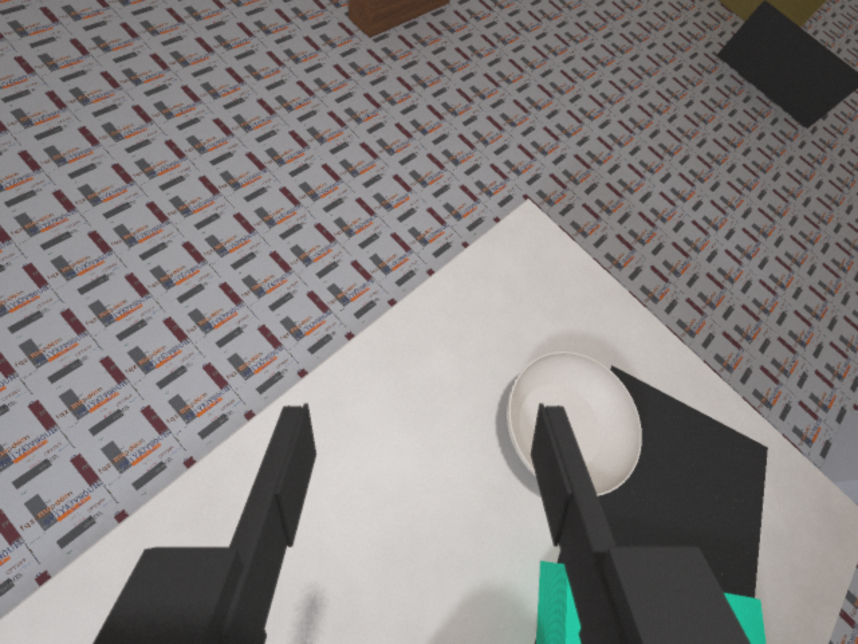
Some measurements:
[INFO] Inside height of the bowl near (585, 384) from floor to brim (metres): 0.039 m
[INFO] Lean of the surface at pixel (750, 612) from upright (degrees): 90°
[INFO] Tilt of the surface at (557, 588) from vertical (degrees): 0°
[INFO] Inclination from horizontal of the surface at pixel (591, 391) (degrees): 42°
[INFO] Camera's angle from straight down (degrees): 27°
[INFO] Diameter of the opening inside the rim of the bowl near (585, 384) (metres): 0.155 m
